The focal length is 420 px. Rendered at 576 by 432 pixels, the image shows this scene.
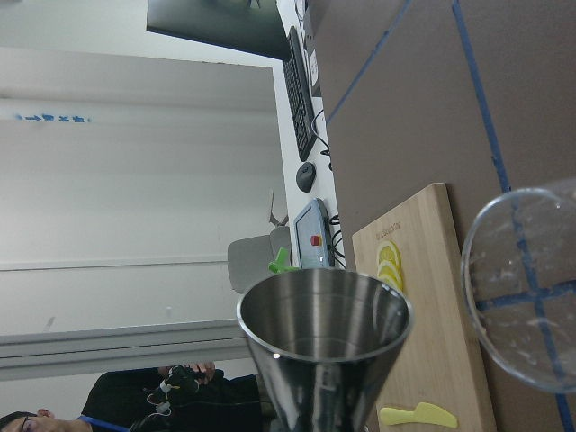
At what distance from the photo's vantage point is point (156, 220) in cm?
261.5

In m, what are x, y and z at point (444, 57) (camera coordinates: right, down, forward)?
(0.179, -0.185, 0.479)

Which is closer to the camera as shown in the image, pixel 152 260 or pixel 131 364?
pixel 131 364

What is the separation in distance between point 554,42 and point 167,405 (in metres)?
1.23

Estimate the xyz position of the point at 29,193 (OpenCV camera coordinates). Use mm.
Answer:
(-1540, -151, 2481)

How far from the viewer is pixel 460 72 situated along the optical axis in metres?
0.46

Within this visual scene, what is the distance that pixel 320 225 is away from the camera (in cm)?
109.7

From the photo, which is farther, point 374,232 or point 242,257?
point 242,257

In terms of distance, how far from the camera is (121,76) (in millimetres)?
2281

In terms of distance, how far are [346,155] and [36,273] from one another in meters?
2.26

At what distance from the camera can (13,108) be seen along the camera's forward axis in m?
2.27

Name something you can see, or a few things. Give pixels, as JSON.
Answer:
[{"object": "glass", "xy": [526, 287]}]

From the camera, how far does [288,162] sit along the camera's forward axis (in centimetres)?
148.3

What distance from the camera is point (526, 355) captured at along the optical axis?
0.38m

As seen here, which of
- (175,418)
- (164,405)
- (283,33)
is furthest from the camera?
(175,418)

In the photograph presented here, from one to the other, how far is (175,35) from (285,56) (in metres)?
0.25

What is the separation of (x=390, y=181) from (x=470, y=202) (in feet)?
0.56

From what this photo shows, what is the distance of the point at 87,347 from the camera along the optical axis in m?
0.60
